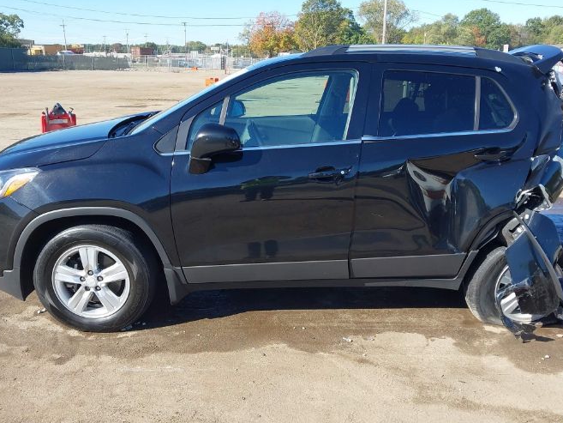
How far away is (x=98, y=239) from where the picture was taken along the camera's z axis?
382cm

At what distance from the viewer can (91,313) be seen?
4.01 m

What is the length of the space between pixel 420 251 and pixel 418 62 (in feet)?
4.37

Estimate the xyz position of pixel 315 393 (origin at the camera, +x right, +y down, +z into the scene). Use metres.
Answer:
(0.21, 1.09, 3.38)

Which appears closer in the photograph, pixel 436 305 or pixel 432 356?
pixel 432 356

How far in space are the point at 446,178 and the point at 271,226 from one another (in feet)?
4.07

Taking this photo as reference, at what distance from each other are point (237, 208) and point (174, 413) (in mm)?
1322

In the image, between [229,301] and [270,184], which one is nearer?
[270,184]

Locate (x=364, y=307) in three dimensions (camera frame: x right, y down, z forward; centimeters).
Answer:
(66, 76, 448)

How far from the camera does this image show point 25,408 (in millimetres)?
3244

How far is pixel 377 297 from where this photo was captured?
4.66 metres

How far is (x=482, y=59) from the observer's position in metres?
4.00

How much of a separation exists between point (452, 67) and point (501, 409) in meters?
2.27

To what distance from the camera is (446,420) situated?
314 cm

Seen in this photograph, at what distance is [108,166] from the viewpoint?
3759mm

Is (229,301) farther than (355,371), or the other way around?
(229,301)

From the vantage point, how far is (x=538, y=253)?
3.72m

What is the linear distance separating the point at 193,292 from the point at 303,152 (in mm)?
1468

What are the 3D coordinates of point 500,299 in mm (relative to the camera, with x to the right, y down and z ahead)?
(1578, 634, 4030)

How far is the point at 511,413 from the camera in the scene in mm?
3195

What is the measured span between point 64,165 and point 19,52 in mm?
71225
